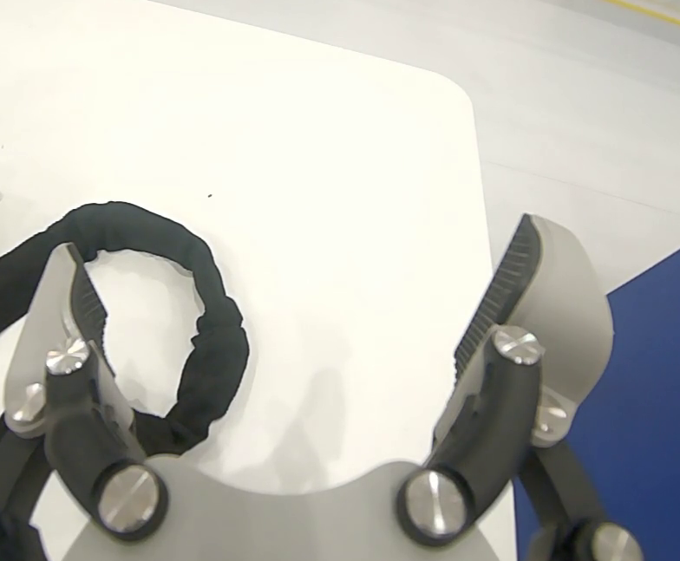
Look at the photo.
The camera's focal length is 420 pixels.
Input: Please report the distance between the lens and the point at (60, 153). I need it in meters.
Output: approx. 0.292 m
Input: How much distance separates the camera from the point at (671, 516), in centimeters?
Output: approx. 35.2 cm
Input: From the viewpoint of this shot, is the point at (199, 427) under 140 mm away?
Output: no
